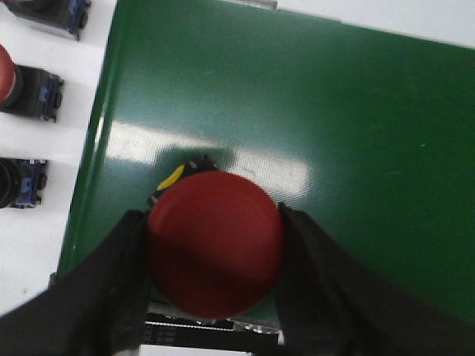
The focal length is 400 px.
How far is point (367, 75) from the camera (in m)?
0.197
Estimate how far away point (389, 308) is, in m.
0.070
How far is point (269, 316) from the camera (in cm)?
19.0
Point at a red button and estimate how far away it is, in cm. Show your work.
Location: (215, 227)
Edge pixels: (215, 172), (215, 318)
Apparent size = 318 − 172 = 146 px
Physical size ≈ 3.9 cm
Distance from the camera = focal length × physical size / apparent size = 400 × 3.9 / 146 = 10.7 cm
